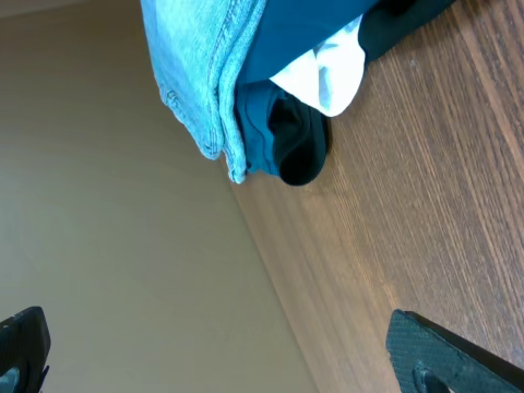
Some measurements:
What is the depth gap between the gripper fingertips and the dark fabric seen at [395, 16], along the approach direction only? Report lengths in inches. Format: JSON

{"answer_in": 3.4}

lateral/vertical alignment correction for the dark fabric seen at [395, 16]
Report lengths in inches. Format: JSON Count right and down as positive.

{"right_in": 2.6, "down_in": -3.1}

